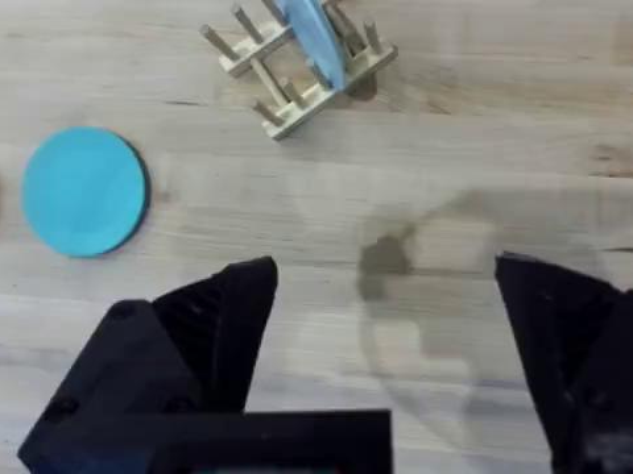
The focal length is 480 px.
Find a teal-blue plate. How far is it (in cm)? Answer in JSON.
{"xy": [83, 191], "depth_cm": 43.0}
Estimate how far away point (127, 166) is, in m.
0.42
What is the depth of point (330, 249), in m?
0.41
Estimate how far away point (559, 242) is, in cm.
39.6
